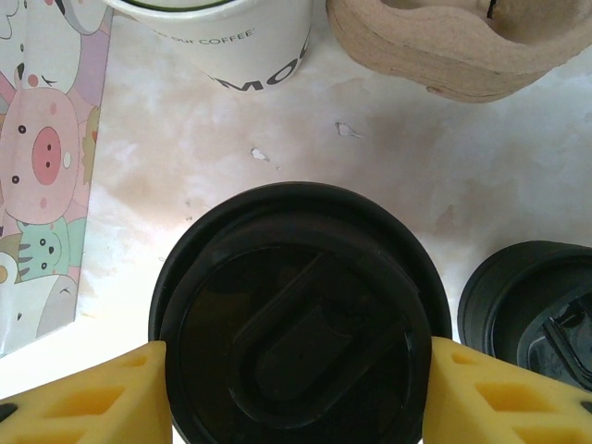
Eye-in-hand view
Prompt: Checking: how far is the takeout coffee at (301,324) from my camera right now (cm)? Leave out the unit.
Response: 8.8

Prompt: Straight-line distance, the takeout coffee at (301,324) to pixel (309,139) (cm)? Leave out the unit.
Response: 14.3

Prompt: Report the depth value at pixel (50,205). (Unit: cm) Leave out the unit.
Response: 19.0

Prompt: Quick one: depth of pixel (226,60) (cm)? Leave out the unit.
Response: 14.6

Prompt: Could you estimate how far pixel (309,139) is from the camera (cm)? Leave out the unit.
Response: 21.0

